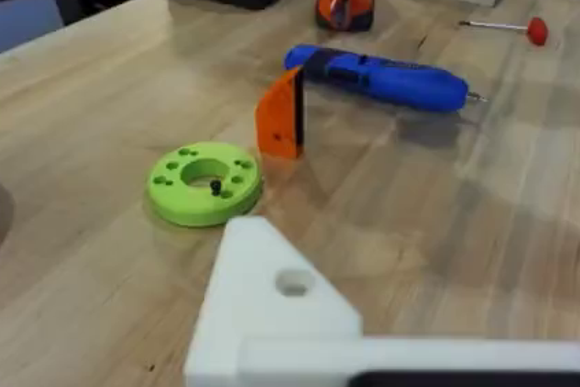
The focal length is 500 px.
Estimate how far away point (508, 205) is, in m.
0.431
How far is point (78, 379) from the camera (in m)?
0.285
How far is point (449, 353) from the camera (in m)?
0.115
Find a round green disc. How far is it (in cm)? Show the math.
Pixel: (191, 205)
Edge pixels: (148, 183), (261, 183)
Apparent size = 261 - 148 = 113 px
Actual size ≈ 8.7 cm
Depth = focal length · actual size / apparent size = 500 · 8.7 / 113 = 38.5 cm
